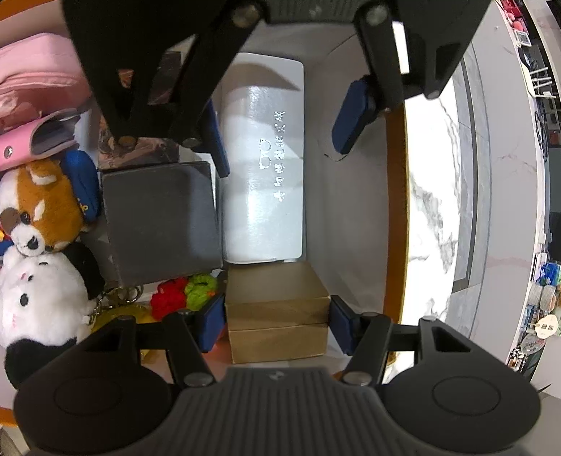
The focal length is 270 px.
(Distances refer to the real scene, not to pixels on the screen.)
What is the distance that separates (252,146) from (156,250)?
0.300 ft

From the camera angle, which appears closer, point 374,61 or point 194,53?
point 194,53

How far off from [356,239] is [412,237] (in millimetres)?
172

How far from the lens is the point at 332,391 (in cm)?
4.9

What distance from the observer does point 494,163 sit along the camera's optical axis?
1.09 m

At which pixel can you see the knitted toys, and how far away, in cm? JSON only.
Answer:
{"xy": [184, 291], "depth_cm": 16.2}

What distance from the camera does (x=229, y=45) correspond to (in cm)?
6.1

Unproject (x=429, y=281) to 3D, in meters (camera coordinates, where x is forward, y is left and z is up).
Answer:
(0.317, -0.200, -0.070)

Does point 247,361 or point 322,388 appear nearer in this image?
point 322,388

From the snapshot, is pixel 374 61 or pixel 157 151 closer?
pixel 374 61

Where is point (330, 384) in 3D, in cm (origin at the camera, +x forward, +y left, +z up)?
(5.2, -1.1, -3.4)

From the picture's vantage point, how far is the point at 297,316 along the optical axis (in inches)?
4.78

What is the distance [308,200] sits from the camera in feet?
0.68

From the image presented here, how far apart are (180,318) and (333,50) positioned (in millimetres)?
183

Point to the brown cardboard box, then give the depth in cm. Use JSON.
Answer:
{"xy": [276, 300], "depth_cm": 12.1}

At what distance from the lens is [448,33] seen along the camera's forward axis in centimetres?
7.1

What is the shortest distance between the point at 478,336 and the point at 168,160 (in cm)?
169.8

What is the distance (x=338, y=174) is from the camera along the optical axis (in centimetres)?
17.0

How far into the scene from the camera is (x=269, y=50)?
0.16 metres
